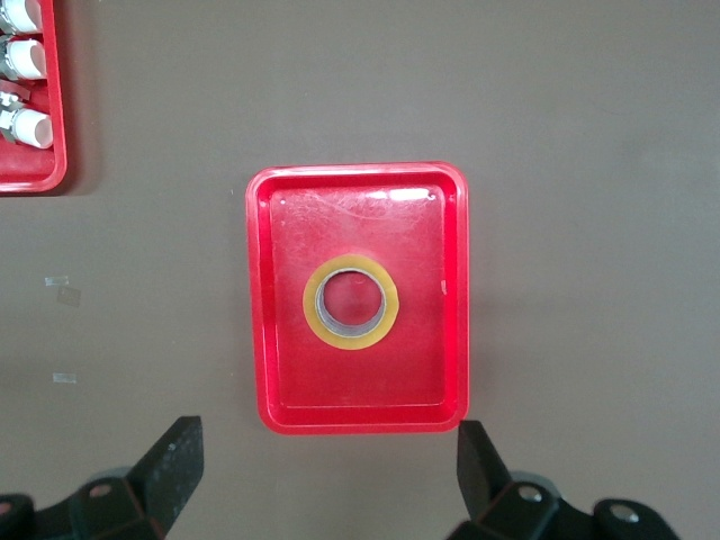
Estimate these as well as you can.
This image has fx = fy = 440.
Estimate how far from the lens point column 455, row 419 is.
Approximately 54.3 centimetres.
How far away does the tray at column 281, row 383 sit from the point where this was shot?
Approximately 57.0 centimetres.
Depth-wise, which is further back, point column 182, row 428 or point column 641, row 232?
Point column 641, row 232.
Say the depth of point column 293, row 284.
Approximately 56.0 centimetres.
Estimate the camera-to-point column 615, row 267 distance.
Approximately 54.7 centimetres.
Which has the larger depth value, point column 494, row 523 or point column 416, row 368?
Point column 416, row 368.
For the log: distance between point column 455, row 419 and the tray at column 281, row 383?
Approximately 22.7 centimetres.
